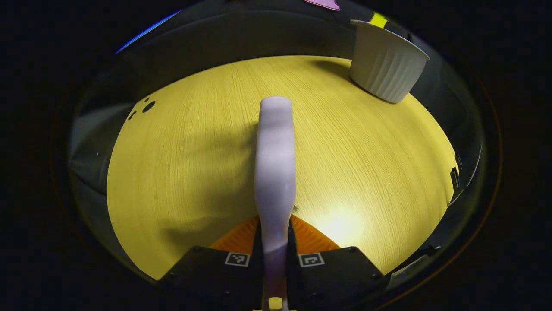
### depth of the surface at x=253, y=61 relative to the surface at x=171, y=159, how much more
Approximately 15.0 centimetres

### depth of the surface at x=372, y=99 relative to the surface at x=347, y=133, how much more
Approximately 4.9 centimetres

### depth of the surface at x=330, y=93 relative to the surface at x=235, y=130, how much more
Approximately 4.4 centimetres

### Please report the distance between the lens and the surface at x=329, y=213.
Approximately 13.7 centimetres

### Distance of the surface at x=235, y=130 relative to the surface at x=171, y=159?
Approximately 11.3 centimetres

